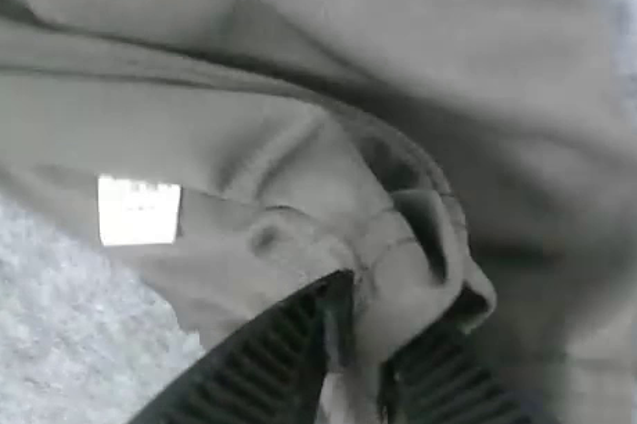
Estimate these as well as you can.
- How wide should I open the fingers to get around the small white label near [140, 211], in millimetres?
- Approx. 20mm
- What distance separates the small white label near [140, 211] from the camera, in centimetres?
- Approx. 15.4cm
